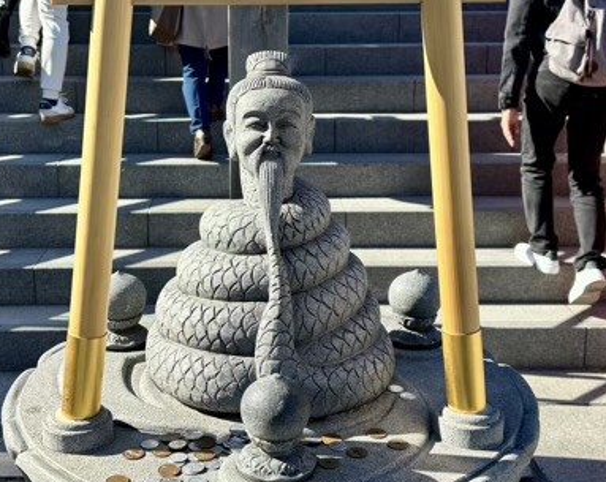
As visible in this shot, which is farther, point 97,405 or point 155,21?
point 155,21

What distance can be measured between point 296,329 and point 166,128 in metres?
3.65

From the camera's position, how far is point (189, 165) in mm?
5243

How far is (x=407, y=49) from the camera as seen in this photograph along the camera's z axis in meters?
6.22

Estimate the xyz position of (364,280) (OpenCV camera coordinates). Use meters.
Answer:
(0.17, 0.11, 2.33)

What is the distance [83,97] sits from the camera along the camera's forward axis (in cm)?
583

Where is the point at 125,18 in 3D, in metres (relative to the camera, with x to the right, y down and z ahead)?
(-0.41, -0.51, 1.96)

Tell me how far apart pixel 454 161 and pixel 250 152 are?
19.5 inches

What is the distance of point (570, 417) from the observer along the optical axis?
3.96m

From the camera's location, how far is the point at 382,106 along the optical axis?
5884 mm

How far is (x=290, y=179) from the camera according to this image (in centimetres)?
218

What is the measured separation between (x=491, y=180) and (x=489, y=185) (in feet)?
0.10

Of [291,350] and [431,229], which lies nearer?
[291,350]

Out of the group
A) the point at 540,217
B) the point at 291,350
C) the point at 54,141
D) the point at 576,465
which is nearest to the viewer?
the point at 291,350

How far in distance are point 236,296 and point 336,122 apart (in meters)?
3.54

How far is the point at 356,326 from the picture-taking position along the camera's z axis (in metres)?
2.25

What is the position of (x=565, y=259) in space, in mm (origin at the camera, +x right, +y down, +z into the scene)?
(1451, 103, 4801)

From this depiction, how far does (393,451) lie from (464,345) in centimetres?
31

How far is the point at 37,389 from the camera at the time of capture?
2379 millimetres

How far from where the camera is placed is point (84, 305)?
81.0 inches

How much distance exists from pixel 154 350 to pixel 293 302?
42cm

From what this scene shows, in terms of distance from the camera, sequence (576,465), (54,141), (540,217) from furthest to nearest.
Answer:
1. (54,141)
2. (540,217)
3. (576,465)

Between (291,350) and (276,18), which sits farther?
(276,18)
